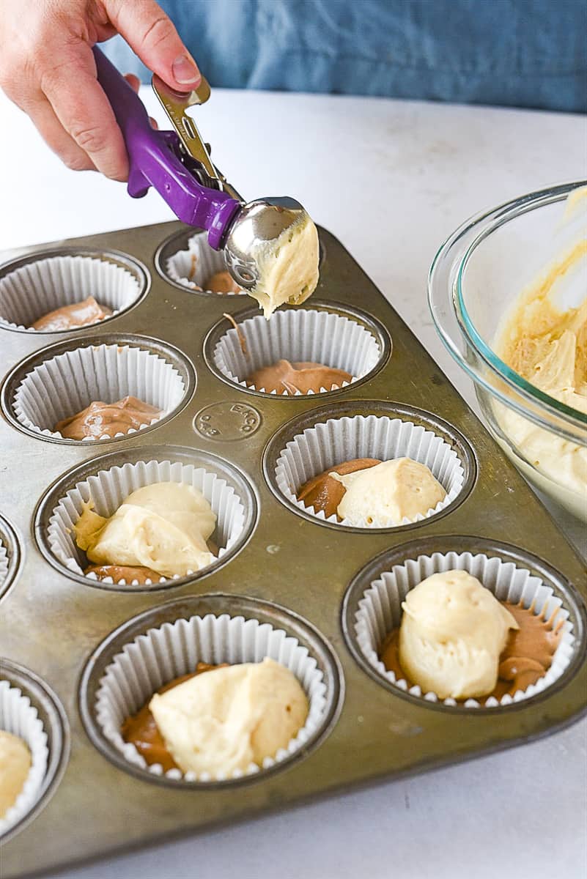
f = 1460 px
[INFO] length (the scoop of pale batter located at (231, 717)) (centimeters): 5
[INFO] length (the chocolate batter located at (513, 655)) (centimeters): 6
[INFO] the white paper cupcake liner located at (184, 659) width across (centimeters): 7
